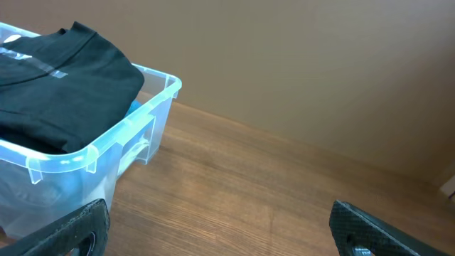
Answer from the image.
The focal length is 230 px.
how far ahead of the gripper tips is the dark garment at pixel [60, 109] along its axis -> The dark garment at pixel [60, 109] is 14.3 cm ahead.
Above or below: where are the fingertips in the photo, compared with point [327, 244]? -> The fingertips appear above point [327, 244] in the photo.
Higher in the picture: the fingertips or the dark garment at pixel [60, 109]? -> In the picture, the dark garment at pixel [60, 109] appears higher than the fingertips.
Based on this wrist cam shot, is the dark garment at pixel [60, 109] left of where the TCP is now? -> Yes
